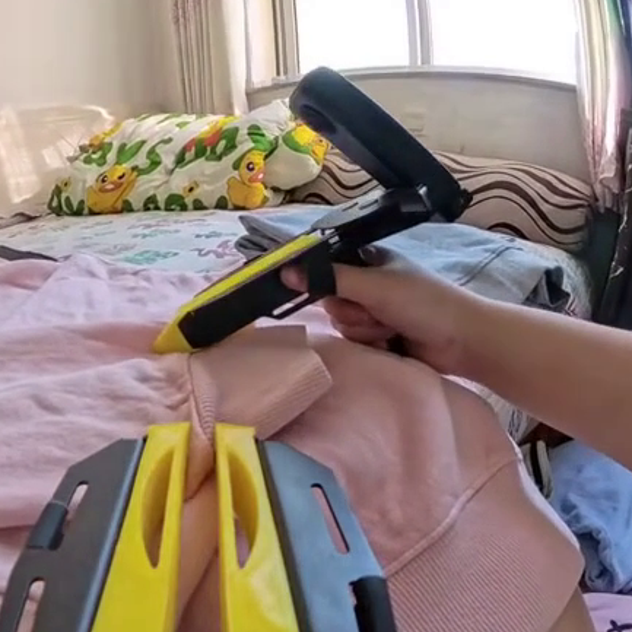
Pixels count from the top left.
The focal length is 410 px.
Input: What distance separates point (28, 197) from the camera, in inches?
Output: 81.9 inches
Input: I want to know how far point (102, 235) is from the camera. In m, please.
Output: 1.010 metres
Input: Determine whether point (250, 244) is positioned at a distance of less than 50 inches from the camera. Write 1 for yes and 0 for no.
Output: 1
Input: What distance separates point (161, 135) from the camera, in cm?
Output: 169.9 centimetres
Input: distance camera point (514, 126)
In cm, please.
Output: 158.2 centimetres
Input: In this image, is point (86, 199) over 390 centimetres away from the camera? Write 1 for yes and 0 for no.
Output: 0
